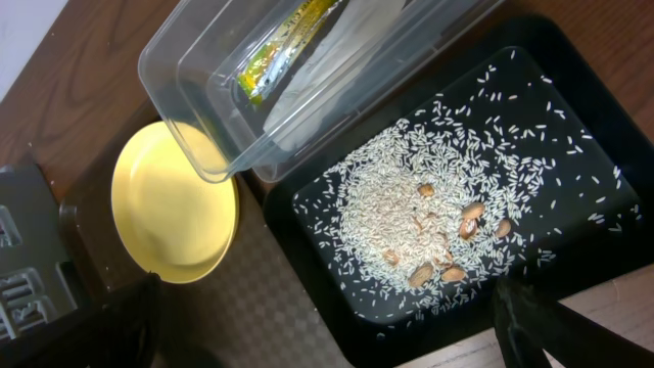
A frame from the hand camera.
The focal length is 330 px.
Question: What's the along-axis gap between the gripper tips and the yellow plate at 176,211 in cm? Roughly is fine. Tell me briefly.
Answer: Around 27 cm forward.

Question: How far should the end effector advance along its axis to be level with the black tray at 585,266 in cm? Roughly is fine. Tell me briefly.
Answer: About 13 cm along the axis.

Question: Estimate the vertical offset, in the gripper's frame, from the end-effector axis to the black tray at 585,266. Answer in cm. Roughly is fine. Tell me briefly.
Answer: Go 9 cm down.

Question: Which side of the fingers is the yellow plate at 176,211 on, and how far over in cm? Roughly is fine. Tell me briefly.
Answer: Approximately 18 cm to the left.

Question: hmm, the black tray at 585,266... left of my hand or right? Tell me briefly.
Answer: It's right for the black tray at 585,266.

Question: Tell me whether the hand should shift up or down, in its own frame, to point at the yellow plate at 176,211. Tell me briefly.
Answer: It's down.

